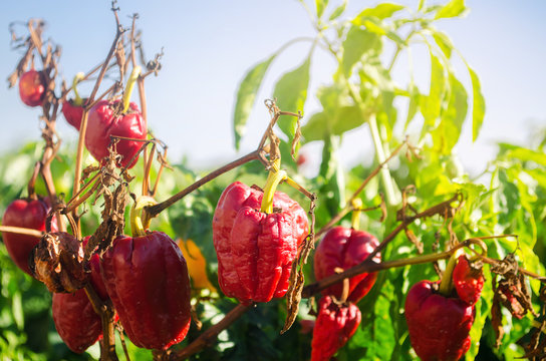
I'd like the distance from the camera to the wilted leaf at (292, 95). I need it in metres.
0.740m
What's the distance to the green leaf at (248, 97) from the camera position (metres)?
0.763m
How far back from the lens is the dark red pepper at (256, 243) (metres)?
0.536m
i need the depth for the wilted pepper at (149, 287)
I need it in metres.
0.557m
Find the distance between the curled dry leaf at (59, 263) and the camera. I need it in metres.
0.546m
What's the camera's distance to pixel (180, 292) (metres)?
0.570m
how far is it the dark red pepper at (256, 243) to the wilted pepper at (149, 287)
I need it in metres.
0.088m
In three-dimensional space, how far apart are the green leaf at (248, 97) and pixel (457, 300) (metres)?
0.283m
